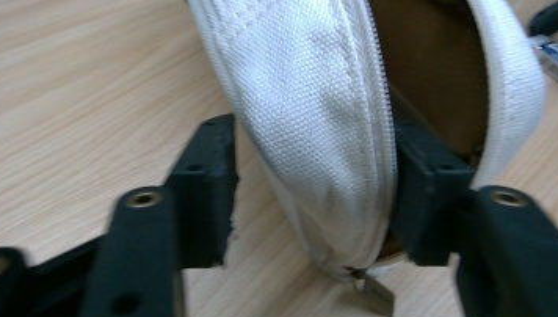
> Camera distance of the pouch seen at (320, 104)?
roughly 8.1 cm
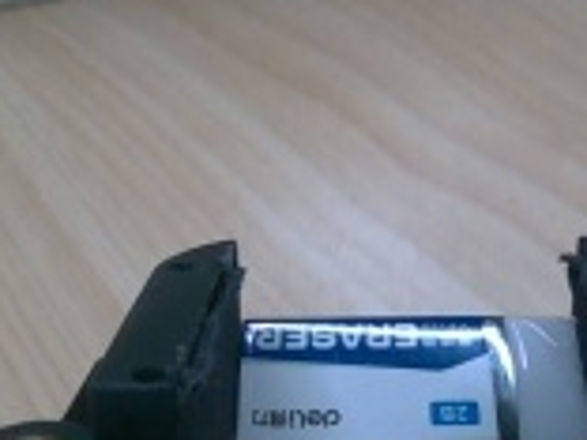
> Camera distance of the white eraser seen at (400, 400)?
roughly 9.3 cm
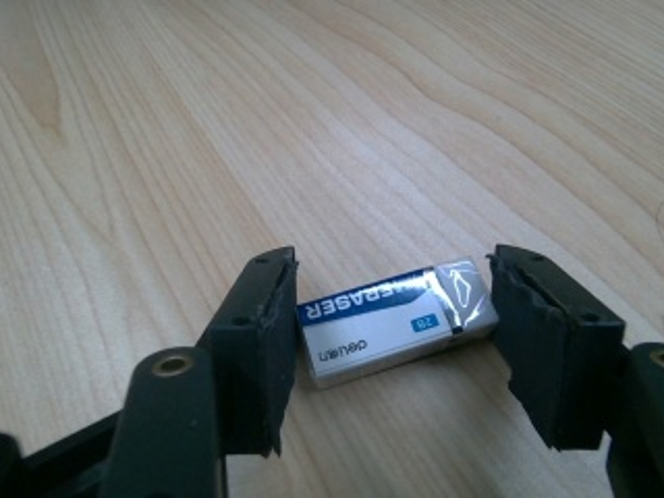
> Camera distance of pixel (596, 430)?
roughly 6.5 cm
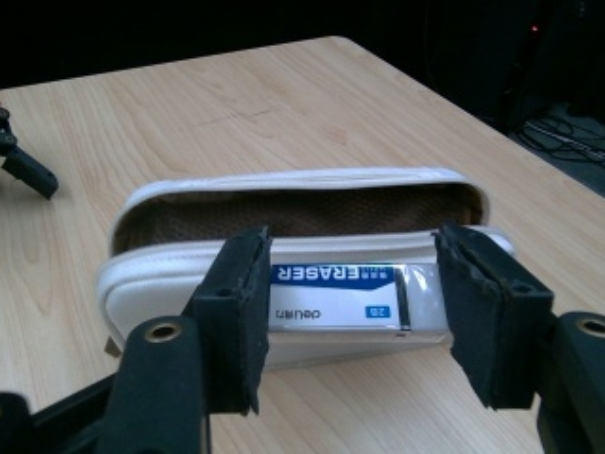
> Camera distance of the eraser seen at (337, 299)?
roughly 9.9 cm
